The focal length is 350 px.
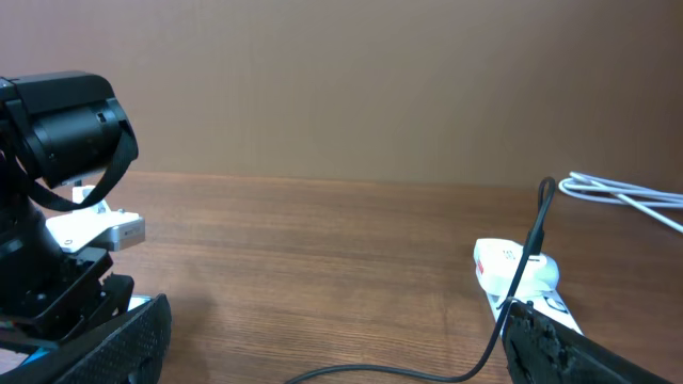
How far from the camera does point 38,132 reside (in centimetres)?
19.2

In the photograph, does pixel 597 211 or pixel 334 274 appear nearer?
pixel 334 274

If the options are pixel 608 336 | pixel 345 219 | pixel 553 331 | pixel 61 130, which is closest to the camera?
pixel 553 331

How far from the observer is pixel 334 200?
57.0 centimetres

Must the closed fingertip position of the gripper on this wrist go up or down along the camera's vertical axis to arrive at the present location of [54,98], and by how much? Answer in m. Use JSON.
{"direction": "up", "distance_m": 0.089}

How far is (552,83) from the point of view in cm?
54.0

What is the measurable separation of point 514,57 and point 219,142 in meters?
0.520

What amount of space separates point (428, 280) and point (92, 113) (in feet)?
1.136

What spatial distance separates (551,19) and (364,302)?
0.487 meters

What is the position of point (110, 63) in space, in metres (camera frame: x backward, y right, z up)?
(-0.600, -0.399, 0.224)

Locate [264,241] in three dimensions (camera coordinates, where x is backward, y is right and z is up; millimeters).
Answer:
(-462, -99, -67)

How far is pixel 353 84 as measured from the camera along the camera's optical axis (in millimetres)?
573

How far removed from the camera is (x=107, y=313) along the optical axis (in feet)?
0.803

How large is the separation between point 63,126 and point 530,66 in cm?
58.8

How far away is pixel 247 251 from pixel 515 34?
1.642 feet

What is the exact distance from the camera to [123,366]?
7.5 centimetres

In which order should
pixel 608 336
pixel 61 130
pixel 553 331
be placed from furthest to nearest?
pixel 608 336
pixel 61 130
pixel 553 331

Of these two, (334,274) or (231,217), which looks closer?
(334,274)

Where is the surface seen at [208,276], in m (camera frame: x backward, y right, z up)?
(-0.395, -0.148, -0.098)

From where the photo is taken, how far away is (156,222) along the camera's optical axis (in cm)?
50.6

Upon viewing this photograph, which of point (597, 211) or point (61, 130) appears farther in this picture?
point (597, 211)

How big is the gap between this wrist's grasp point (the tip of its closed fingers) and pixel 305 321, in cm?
25.9

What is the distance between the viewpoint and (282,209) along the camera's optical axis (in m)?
0.543

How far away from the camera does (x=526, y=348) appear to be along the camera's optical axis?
0.084 metres

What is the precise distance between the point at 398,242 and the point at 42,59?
2.283 feet

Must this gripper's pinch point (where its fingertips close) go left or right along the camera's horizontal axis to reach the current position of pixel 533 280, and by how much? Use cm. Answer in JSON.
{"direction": "right", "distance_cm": 18.0}

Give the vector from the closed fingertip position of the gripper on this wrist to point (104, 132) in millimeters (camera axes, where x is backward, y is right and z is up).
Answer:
(-129, -152, 73)
